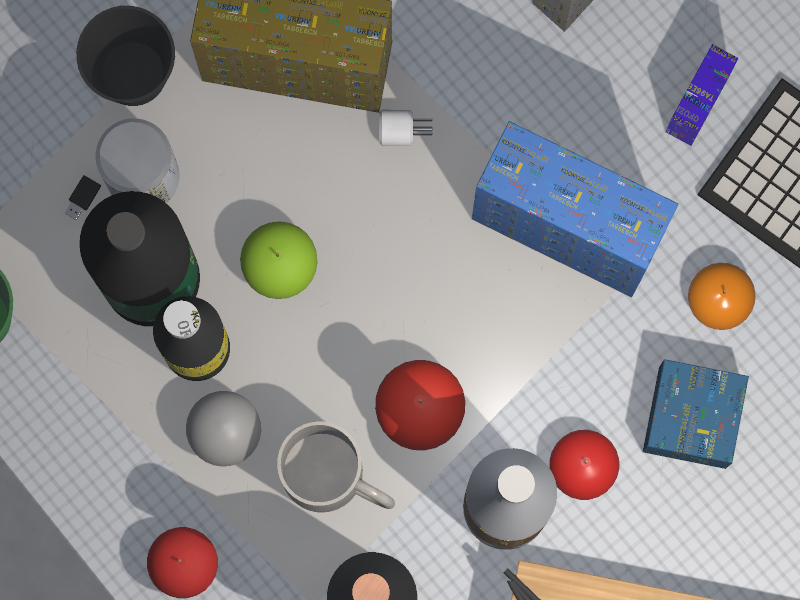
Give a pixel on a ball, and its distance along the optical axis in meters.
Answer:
(223, 428), 3.194 meters

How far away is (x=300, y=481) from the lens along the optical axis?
128.01 inches

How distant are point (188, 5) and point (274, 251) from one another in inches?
10.04

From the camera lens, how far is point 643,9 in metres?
3.307

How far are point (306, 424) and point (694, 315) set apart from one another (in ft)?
1.196

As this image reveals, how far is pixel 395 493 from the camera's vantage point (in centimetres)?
325.4

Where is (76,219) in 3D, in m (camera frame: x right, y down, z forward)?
(-0.290, -0.072, 3.278)

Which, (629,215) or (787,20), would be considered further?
(787,20)

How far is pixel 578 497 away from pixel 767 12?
0.476 meters

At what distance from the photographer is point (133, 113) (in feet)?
10.810

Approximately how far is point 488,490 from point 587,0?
49.6cm

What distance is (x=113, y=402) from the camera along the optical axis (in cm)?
326.4

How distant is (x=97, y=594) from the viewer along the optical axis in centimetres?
384.6

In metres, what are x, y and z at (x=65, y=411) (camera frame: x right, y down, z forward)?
(-0.299, 0.100, 3.264)

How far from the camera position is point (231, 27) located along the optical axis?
3.109 metres

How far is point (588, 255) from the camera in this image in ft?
10.355

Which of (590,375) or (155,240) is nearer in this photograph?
(155,240)

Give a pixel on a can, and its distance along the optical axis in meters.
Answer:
(137,159), 3.166 meters
